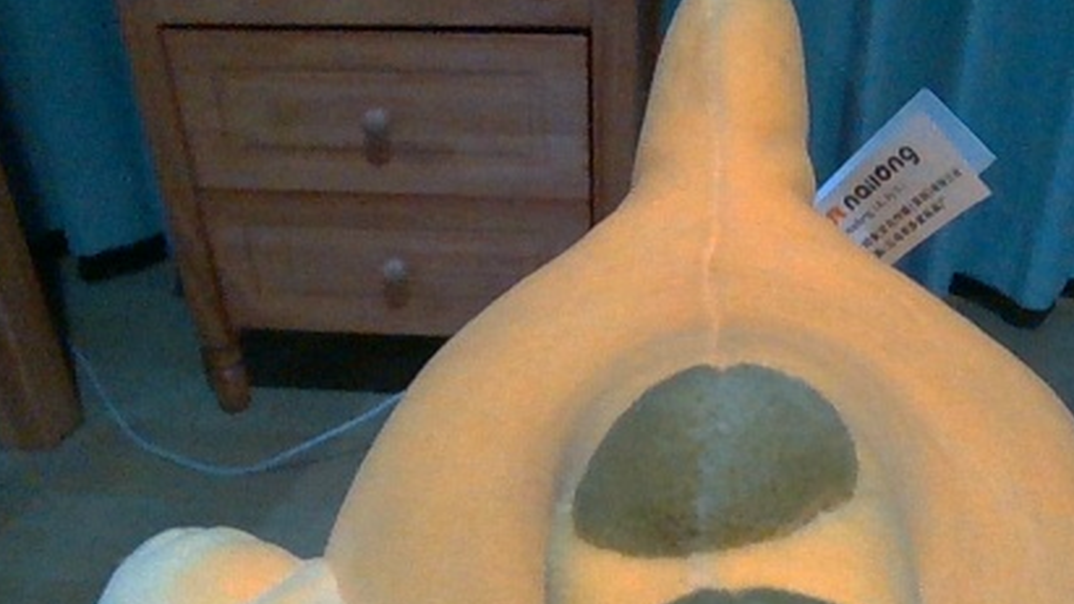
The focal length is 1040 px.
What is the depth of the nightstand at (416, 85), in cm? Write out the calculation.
True size ≈ 49.9 cm
Opposite edges: (155, 161), (657, 15)
Apparent size = √((657 − 155)² + (161 − 15)²) = 523 px
Depth = focal length × true size / apparent size = 1040 × 49.9 / 523 = 99.2 cm
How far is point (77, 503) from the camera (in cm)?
99.5
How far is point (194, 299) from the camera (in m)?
1.06
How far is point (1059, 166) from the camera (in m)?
1.17
